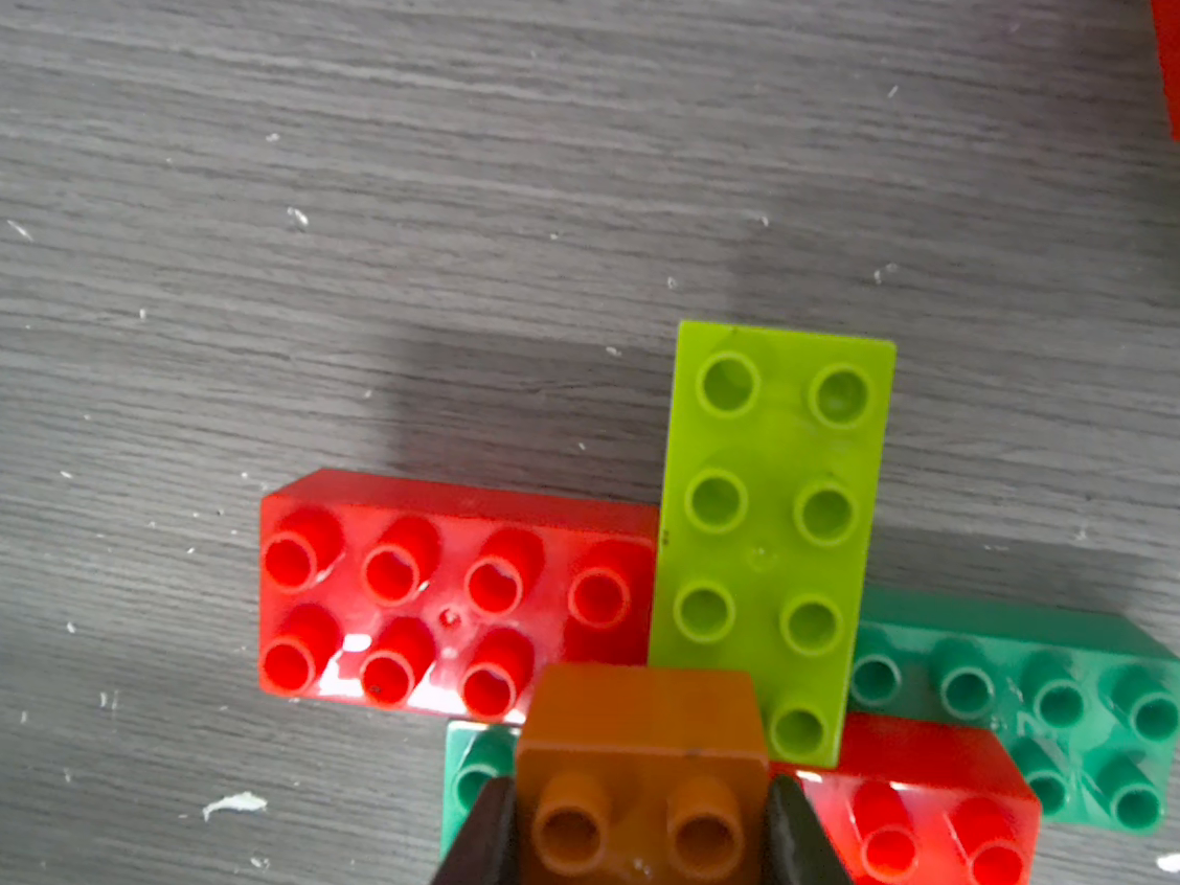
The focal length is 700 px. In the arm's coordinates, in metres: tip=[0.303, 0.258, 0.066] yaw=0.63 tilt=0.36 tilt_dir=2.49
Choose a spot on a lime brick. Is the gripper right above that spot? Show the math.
Lime brick: at (778, 401)
Going straight down, the gripper lands at: (652, 810)
Gap right in the picture ≈ 0.016 m
Gap up in the picture ≈ 0.050 m
Picture right, in the arm's axes = (cos(yaw), sin(yaw)) = (cos(0.63), sin(0.63)) = (0.808, 0.589)
Picture up, in the arm's axes = (-sin(yaw), cos(yaw)) = (-0.589, 0.808)
Move = gap right * picture right + gap up * picture up = 0.016 * (0.808, 0.589) + 0.050 * (-0.589, 0.808) = (-0.017, 0.050) m
Target = tip + move = (0.303, 0.258) + (-0.017, 0.050) = (0.286, 0.308) m
Length of the move = sqrt((-0.017)^2 + 0.050^2) = 0.053 m
Lined up (within 0.02 m)? 0.053 >= 0.02, so no
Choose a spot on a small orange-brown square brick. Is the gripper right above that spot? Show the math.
Small orange-brown square brick: at (638, 746)
Going straight down, the gripper lands at: (652, 810)
Gap right in the picture ≈ -0.001 m
Gap up in the picture ≈ 0.013 m
Picture right, in the arm's axes = (cos(yaw), sin(yaw)) = (cos(0.63), sin(0.63)) = (0.808, 0.589)
Picture up, in the arm's axes = (-sin(yaw), cos(yaw)) = (-0.589, 0.808)
Move = gap right * picture right + gap up * picture up = -0.001 * (0.808, 0.589) + 0.013 * (-0.589, 0.808) = (-0.008, 0.010) m
Target = tip + move = (0.303, 0.258) + (-0.008, 0.010) = (0.295, 0.268) m
Length of the move = sqrt((-0.008)^2 + 0.010^2) = 0.013 m
Lined up (within 0.02 m)? 0.013 < 0.02, so yes
